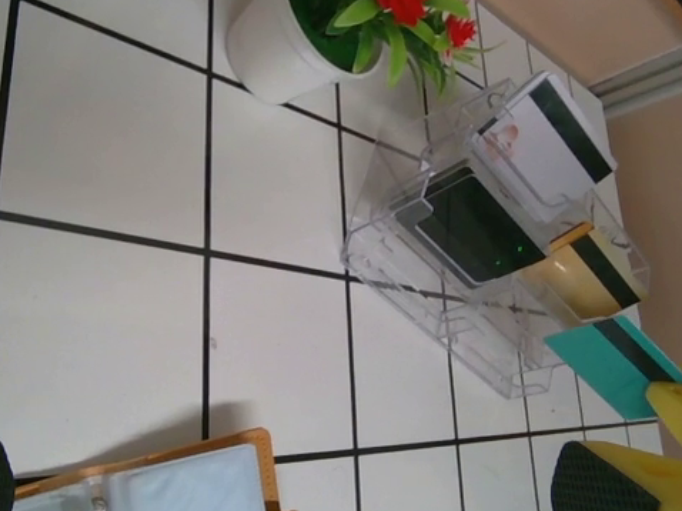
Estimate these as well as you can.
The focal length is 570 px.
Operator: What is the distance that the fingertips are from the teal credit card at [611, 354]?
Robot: My estimate: 12.2 inches.
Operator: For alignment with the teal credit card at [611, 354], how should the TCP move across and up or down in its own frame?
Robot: The gripper should go 7.8 inches to the right and 4.9 inches down.
